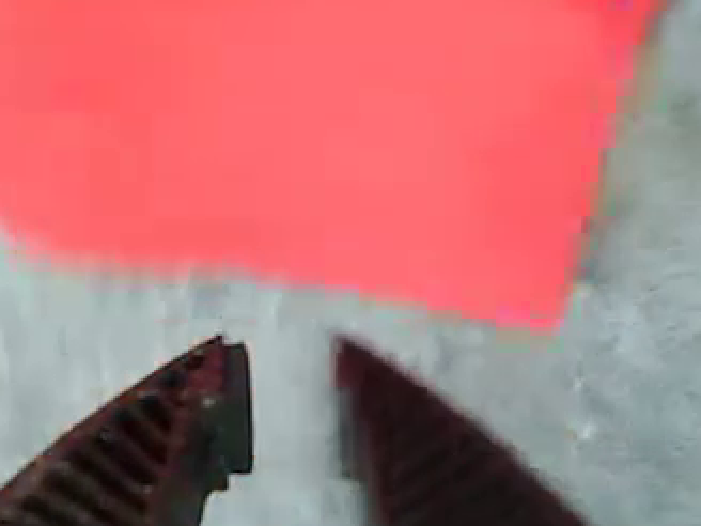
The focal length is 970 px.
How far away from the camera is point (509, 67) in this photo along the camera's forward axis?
0.174 metres

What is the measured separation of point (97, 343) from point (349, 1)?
0.294 ft

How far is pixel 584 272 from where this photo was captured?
0.639ft

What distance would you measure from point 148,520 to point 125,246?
4.02 inches

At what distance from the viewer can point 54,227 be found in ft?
0.627

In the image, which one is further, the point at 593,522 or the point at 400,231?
the point at 593,522

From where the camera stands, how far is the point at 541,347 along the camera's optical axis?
20.3 cm

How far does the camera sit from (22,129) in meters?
0.181

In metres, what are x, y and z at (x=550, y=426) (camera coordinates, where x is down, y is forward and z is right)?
(0.035, 0.213, 0.043)

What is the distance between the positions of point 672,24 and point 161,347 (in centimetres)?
11.8

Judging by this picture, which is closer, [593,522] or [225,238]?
[225,238]

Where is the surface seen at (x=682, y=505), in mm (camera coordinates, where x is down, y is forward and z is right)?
(54, 222, 74)

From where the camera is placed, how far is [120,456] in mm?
110

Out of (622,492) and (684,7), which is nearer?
(684,7)

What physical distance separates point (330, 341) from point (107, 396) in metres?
0.051

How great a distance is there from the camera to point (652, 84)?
0.580ft

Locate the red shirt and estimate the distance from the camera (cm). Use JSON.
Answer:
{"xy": [325, 18], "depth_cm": 17.1}

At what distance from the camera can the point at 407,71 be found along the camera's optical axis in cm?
17.5
